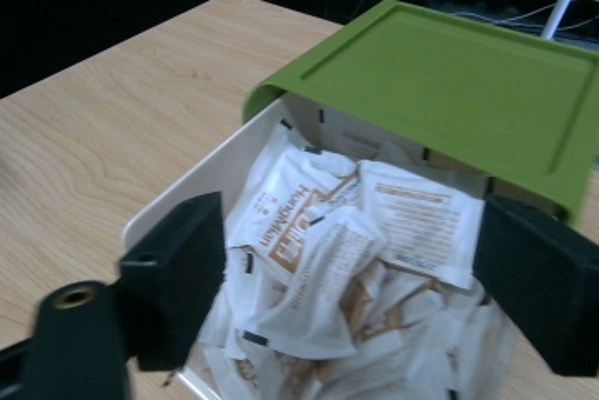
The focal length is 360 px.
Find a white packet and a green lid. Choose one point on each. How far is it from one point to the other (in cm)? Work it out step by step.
White packet: pixel (425, 212), depth ~ 16.3 cm
Green lid: pixel (496, 95), depth ~ 16.9 cm
Offset across the image ~ 6.5 cm
Depth offset = 16.9 - 16.3 = 0.6 cm
Straight-line distance = sqrt(offset across the image**2 + depth offset**2) = sqrt(6.5**2 + 0.6**2) = 6.5 cm
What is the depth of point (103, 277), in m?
0.249
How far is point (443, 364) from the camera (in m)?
0.127
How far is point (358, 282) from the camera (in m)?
0.156
